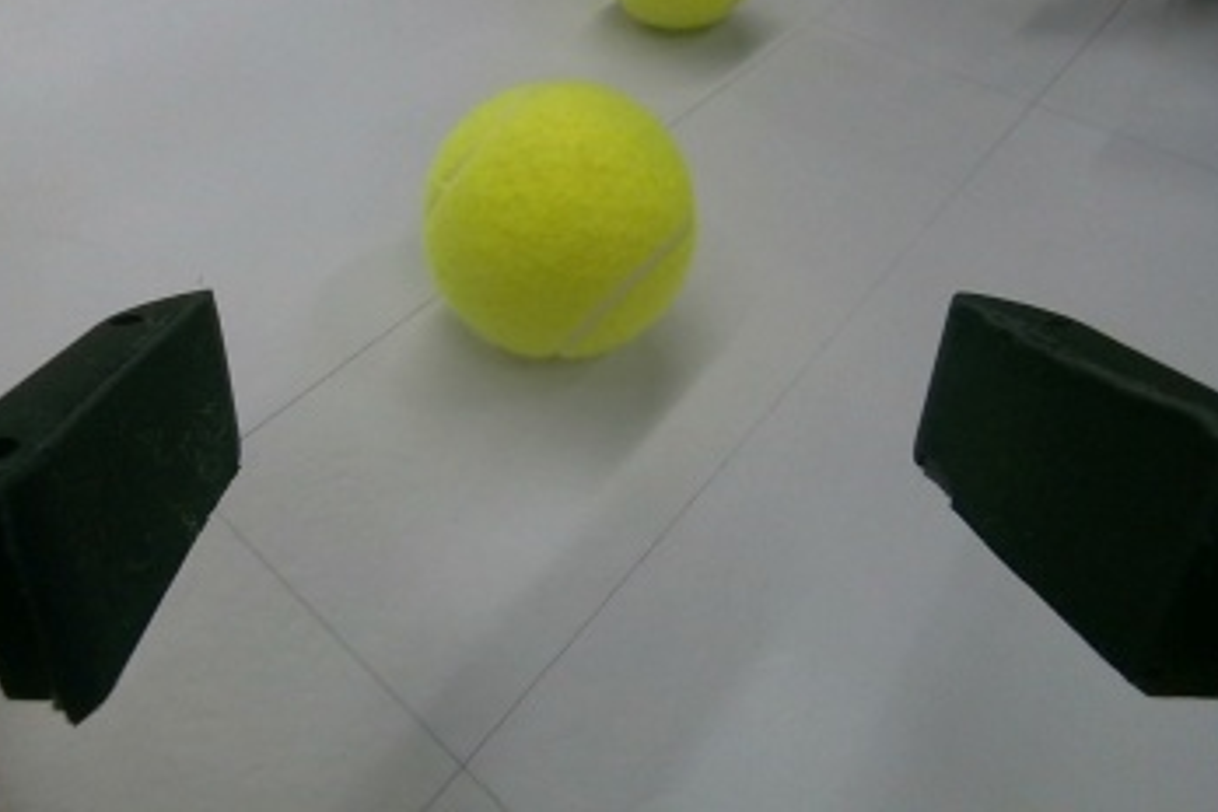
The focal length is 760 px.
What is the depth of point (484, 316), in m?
0.174
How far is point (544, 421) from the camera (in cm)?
18.7
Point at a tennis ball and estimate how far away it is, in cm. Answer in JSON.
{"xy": [558, 187], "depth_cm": 15.7}
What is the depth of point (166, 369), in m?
0.079
